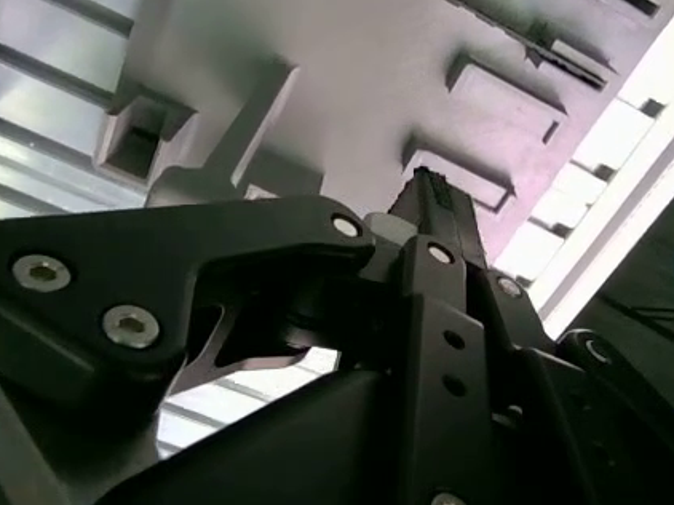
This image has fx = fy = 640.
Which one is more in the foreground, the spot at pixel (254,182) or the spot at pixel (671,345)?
the spot at pixel (254,182)
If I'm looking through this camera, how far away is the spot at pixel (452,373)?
88mm
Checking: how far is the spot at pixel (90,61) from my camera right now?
319mm
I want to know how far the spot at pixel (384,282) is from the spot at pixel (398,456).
48mm
